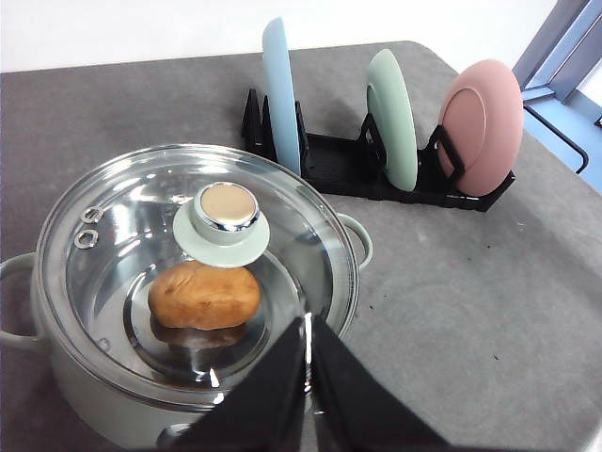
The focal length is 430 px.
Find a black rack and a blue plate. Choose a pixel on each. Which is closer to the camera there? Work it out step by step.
Black rack: pixel (345, 167), depth ≈ 67.7 cm
Blue plate: pixel (277, 65), depth ≈ 46.8 cm
Depths: 46.8 < 67.7
Closer: blue plate
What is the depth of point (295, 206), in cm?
42.1
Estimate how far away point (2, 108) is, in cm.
55.4
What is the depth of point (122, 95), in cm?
63.7
